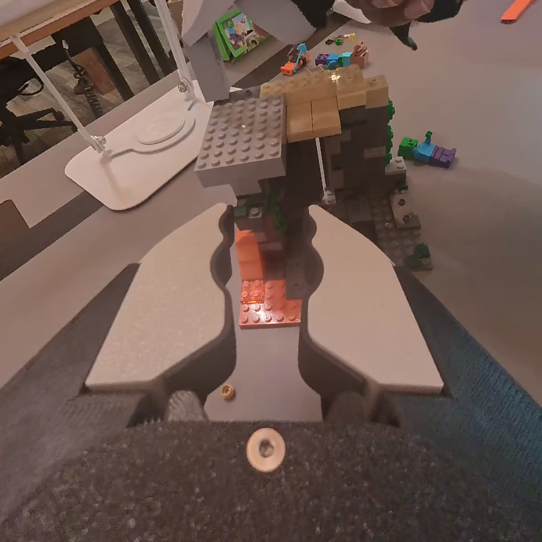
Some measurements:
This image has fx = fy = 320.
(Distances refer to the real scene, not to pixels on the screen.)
how far away is the spot at pixel 350,157 from the spot at pixel 264,234
Reply in plain English. roughly 0.09 m
How far is the spot at pixel 197,202 located from the spot at pixel 145,55? Reply in plain English. It comes to 1.88 m.
If you measured from the camera, how much farther would the spot at pixel 350,157 be than the spot at pixel 99,510? Reply in plain English. That's about 0.18 m.
